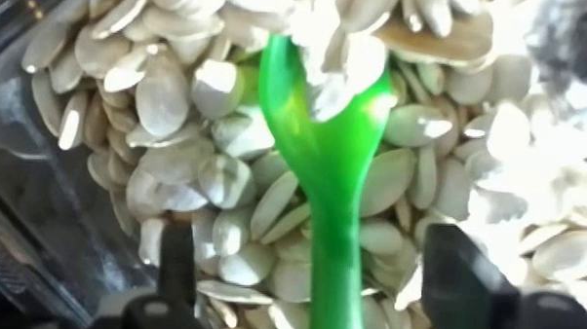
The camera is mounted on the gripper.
Question: From this vantage point, how far off is the green plastic spoon located at (333, 216)?
Answer: ~0.170 m.

Question: From the camera's point of view, which is nearer: the spot at (576, 153) or the spot at (309, 17)?
Answer: The spot at (309, 17).

Question: Work out which of the spot at (50, 249) and the spot at (543, 120) is closer to the camera.
Answer: The spot at (50, 249).

Question: Please give distance of the green plastic spoon located at (333, 216) from the spot at (543, 120).
Answer: ~0.054 m.

Question: Let me know whether the spot at (305, 114) is farther from the camera than 0.11 m.
Answer: Yes.

Question: I'd like the distance from the camera to the spot at (340, 266).
Answer: ~0.168 m.

Question: Guess how far the spot at (175, 83) is from the lens.
Answer: ~0.156 m.

